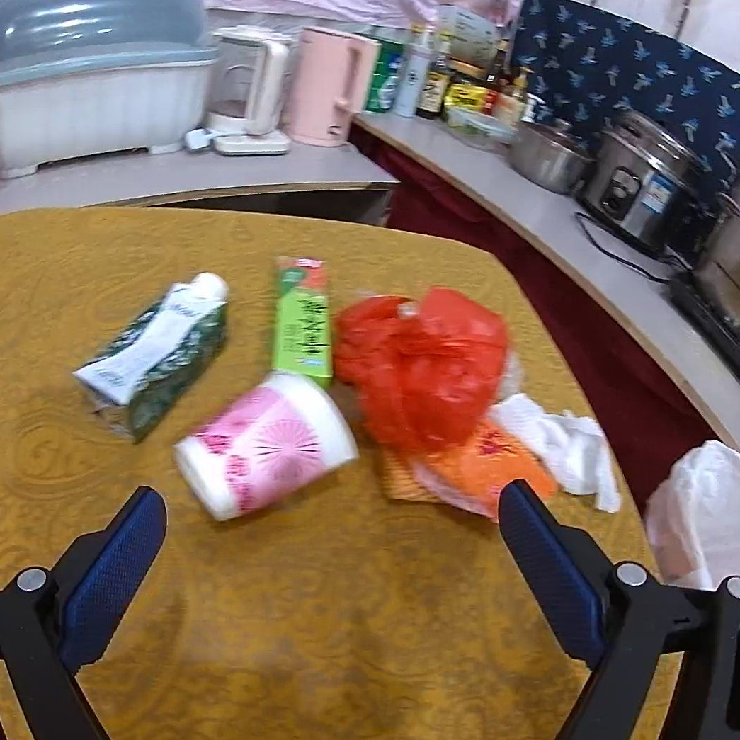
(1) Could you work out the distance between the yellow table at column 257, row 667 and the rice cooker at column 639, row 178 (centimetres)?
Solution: Roughly 94.8 cm in a straight line.
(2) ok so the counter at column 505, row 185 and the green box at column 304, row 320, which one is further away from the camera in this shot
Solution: the counter
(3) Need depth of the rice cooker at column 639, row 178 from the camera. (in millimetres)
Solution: Approximately 641 mm.
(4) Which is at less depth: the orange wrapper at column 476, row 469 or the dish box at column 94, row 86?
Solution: Going with the orange wrapper.
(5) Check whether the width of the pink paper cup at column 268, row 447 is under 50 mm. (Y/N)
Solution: N
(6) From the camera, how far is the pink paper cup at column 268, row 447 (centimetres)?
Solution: It's about 22.8 cm away.
